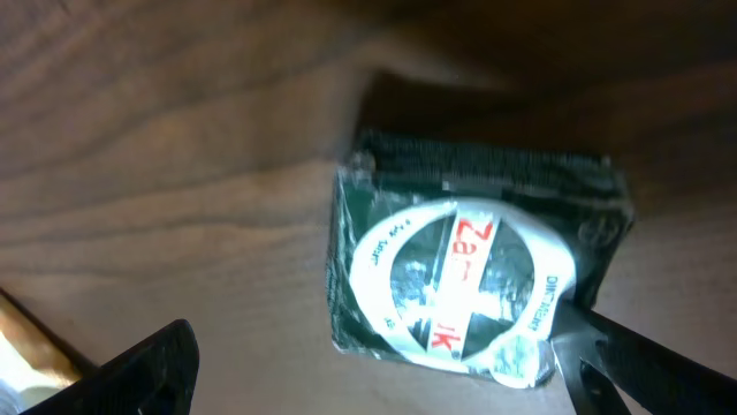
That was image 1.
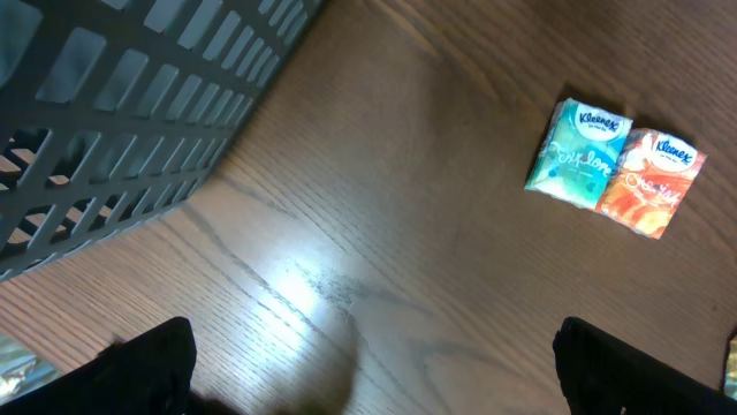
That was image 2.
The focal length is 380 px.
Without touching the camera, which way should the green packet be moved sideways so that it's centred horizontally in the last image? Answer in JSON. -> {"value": "left"}
